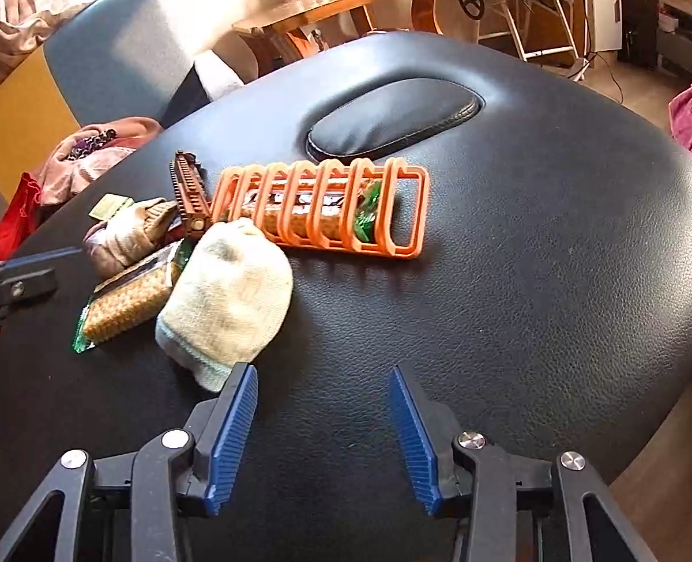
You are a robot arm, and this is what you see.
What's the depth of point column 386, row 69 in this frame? 0.351 meters
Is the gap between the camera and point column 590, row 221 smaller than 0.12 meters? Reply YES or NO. NO
